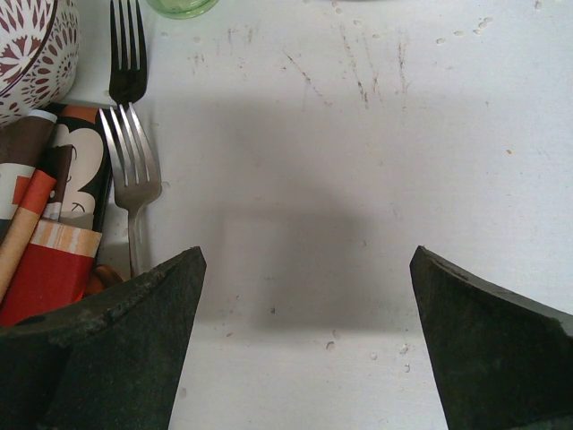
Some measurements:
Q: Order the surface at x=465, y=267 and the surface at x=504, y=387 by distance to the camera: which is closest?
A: The surface at x=504, y=387.
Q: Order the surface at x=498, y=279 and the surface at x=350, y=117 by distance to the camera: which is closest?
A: The surface at x=498, y=279.
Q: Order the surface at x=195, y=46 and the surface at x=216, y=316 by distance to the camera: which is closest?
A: The surface at x=216, y=316.
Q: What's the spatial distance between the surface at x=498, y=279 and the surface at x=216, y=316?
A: 14.2 cm.
